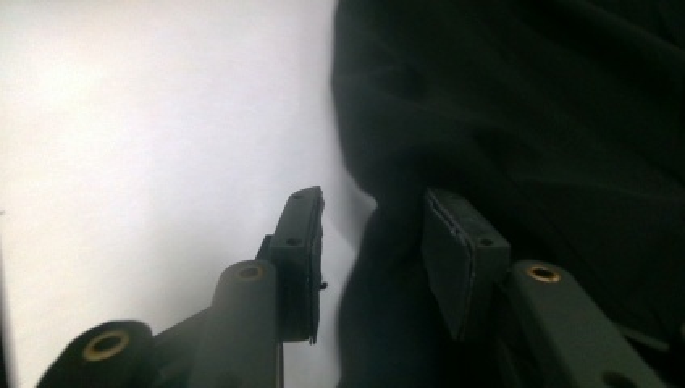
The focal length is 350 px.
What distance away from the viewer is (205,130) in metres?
0.151

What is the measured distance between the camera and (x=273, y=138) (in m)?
0.148

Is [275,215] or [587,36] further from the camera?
[587,36]

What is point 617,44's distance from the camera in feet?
0.569

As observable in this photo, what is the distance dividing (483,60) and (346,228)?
0.394ft

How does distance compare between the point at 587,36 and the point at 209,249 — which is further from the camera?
the point at 587,36

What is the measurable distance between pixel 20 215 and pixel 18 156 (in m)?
0.030

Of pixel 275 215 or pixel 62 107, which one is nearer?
pixel 275 215

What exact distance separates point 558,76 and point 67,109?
9.31 inches

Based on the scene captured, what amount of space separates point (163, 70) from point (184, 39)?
0.022 meters

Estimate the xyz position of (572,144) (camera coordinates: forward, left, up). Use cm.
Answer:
(16.4, -10.9, 2.3)

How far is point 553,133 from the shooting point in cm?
16.6

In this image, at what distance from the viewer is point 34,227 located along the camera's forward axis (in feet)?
0.435

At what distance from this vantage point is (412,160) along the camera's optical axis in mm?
132

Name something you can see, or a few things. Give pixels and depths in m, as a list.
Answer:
- dark cloth (525,105): 0.170 m

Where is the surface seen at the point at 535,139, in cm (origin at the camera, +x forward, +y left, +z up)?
(16.3, -9.0, 2.5)

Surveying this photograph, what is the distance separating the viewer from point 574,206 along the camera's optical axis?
14.1cm

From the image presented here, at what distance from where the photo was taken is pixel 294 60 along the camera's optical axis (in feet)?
0.553
